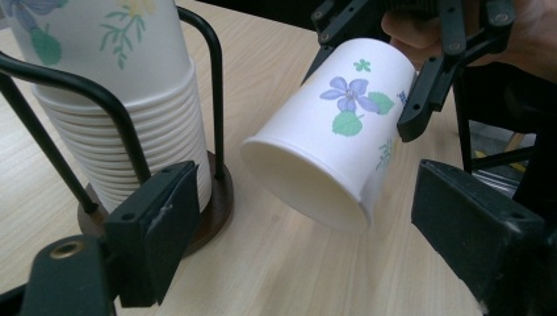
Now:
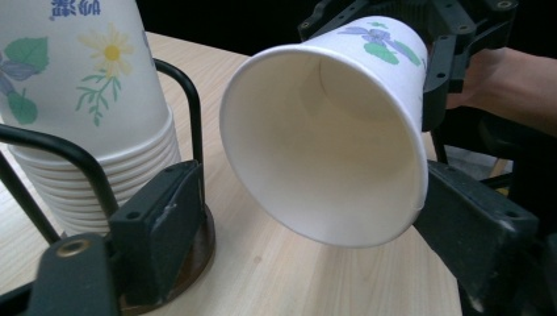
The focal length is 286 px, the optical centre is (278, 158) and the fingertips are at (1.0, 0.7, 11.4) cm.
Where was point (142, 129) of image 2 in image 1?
[166, 76]
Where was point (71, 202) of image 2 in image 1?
[97, 149]
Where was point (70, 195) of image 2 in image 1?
[96, 142]
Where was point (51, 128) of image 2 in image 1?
[76, 68]
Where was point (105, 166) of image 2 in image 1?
[132, 112]
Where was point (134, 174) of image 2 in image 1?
[159, 123]
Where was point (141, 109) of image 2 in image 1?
[164, 54]
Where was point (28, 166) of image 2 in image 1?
[52, 110]
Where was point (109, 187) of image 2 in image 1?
[136, 135]
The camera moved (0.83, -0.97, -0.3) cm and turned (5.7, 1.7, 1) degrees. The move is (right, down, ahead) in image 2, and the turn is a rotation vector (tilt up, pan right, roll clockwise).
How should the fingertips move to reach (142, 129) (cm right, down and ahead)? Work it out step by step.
In image 1: (166, 76)
Lens distortion: small
With the camera's turn undone = (166, 76) rotated by (-5.7, -1.7, -1) degrees = (158, 107)
Shift in y = 107 - 129 = -22 px
Pixels from centre = 107 - 158 = -51 px
Depth = (focal length * move down - pixels from centre * move ahead) / shift = (286 * (-0.97) - (-51) * (-0.3)) / (-22) = (-277.42 - 15.3) / (-22) = -292.72 / (-22) = 13.3 cm
Right of the camera = (x - centre x) * depth / focal length = (142 - 278) * 13.3 / 286 = -6.3 cm
Down from the camera = (y - centre y) * depth / focal length = (129 - 158) * 13.3 / 286 = -1.3 cm
From the fingertips = (right, down, depth) - fingertips = (-6.3, -1.3, 13.3) - (1.0, 0.7, 11.4) = (-7.3, -2.0, 1.9) cm
Between the fingers? no
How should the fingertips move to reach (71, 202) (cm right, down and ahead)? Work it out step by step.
In image 1: (97, 149)
Lens distortion: small
With the camera's turn undone = (97, 149) rotated by (-5.7, -1.7, -1) degrees = (85, 181)
Shift in y = 181 - 202 = -21 px
Pixels from centre = 181 - 158 = 23 px
Depth = (focal length * move down - pixels from centre * move ahead) / shift = (286 * (-0.97) - 23 * (-0.3)) / (-21) = (-277.42 - (-6.9)) / (-21) = -270.52 / (-21) = 12.9 cm
Right of the camera ~ -9.5 cm
Down from the camera ~ 2.0 cm
From the fingertips = (right, down, depth) - fingertips = (-9.5, 2.0, 12.9) - (1.0, 0.7, 11.4) = (-10.5, 1.3, 1.5) cm
Between the fingers? no
